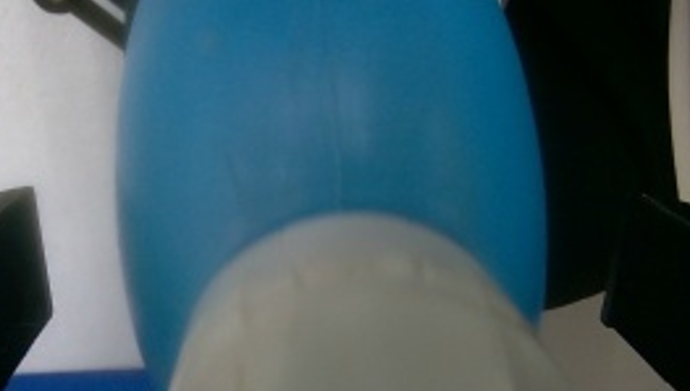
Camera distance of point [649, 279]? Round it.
Approx. 3 in
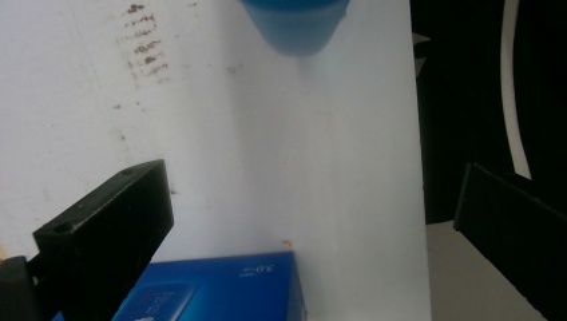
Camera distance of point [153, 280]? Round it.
Approx. 12 in
